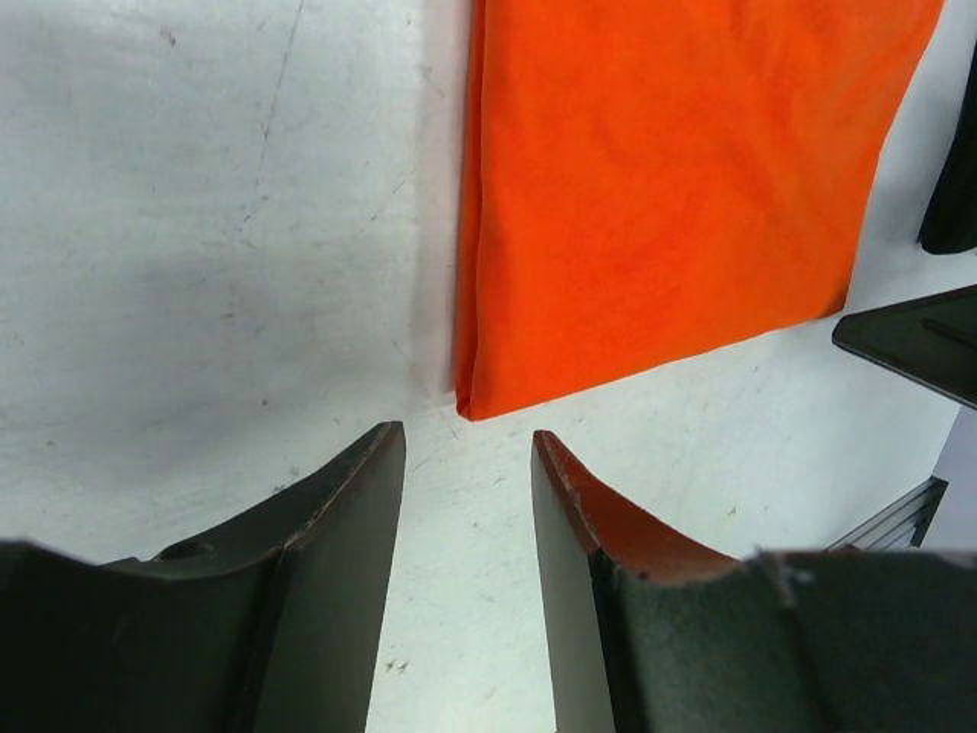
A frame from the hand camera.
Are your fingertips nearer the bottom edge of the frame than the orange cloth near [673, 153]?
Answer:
Yes.
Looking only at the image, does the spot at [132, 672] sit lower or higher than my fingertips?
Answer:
The spot at [132, 672] is lower in the image.
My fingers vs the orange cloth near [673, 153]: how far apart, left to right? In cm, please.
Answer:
Approximately 6.6 cm to the right.
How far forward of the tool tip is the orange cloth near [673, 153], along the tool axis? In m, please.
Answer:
The orange cloth near [673, 153]: 0.101 m.
